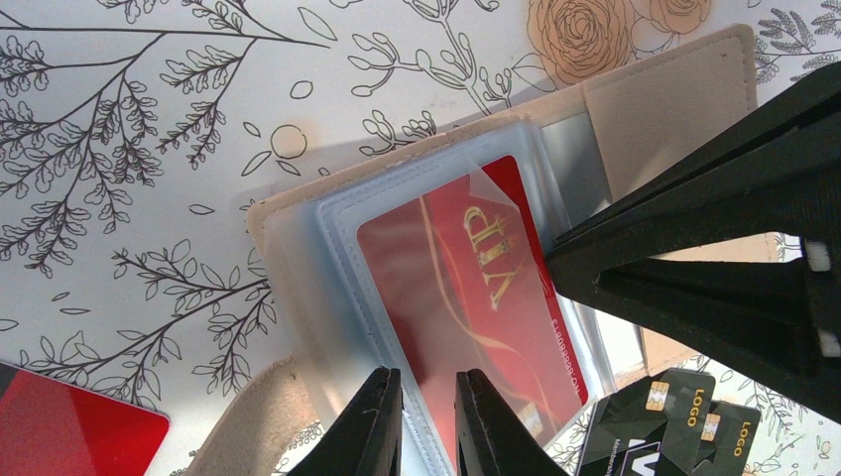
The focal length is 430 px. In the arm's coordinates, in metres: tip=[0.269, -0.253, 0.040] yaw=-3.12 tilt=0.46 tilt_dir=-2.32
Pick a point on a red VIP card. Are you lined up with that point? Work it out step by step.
Red VIP card: pixel (450, 247)
Where the gripper would land: (404, 356)
Gap right in the picture ≈ 0.014 m
Gap up in the picture ≈ 0.029 m
Picture right, in the arm's axes = (cos(yaw), sin(yaw)) = (cos(-3.12), sin(-3.12)) = (-1.000, -0.022)
Picture up, in the arm's axes = (-sin(yaw), cos(yaw)) = (0.022, -1.000)
Move = gap right × picture right + gap up × picture up = 0.014 × (-1.000, -0.022) + 0.029 × (0.022, -1.000) = (-0.013, -0.029) m
Goal = tip + move = (0.269, -0.253) + (-0.013, -0.029) = (0.256, -0.282) m
Length of the move = √((-0.013)² + (-0.029)²) = 0.032 m
Lined up (within 0.02 m)? 0.032 ≥ 0.02, so no
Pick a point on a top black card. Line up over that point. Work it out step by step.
Top black card: pixel (647, 423)
Where the gripper would land: (404, 356)
Gap right in the picture ≈ 0.097 m
Gap up in the picture ≈ -0.044 m
Picture right, in the arm's axes = (cos(yaw), sin(yaw)) = (cos(-3.12), sin(-3.12)) = (-1.000, -0.022)
Picture up, in the arm's axes = (-sin(yaw), cos(yaw)) = (0.022, -1.000)
Move = gap right × picture right + gap up × picture up = 0.097 × (-1.000, -0.022) + (-0.044) × (0.022, -1.000) = (-0.098, 0.042) m
Goal = tip + move = (0.269, -0.253) + (-0.098, 0.042) = (0.171, -0.211) m
Length of the move = √((-0.098)² + 0.042²) = 0.107 m
Lined up before the move (within 0.02 m)? 0.107 ≥ 0.02, so no
